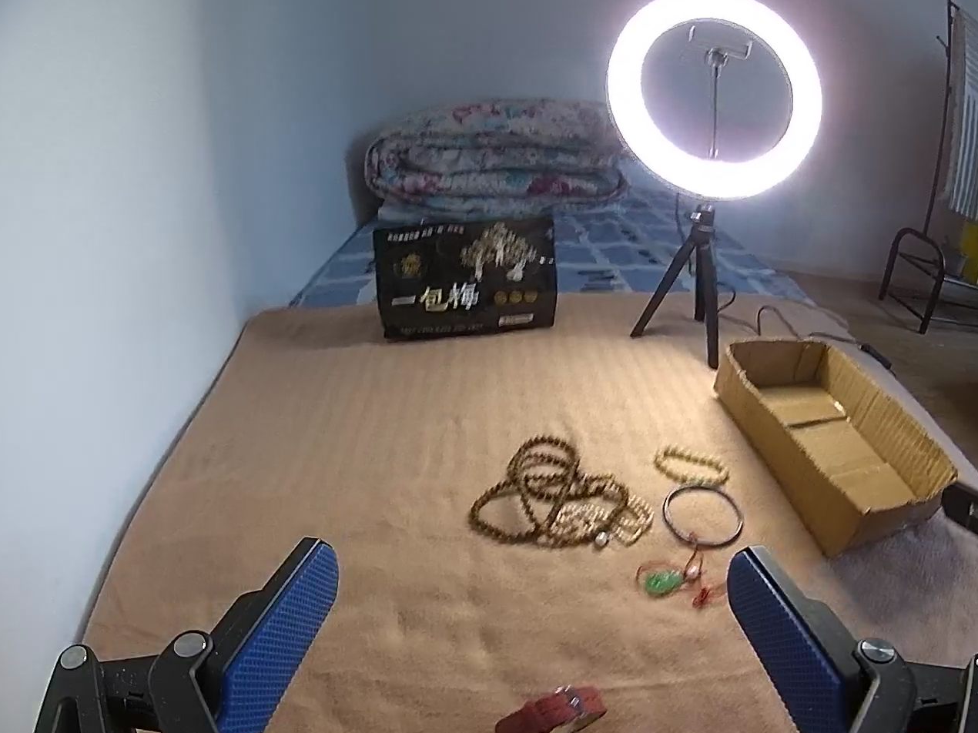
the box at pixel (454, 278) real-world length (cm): 23
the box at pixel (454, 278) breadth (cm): 15
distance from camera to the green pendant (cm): 33
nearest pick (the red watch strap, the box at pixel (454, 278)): red watch strap
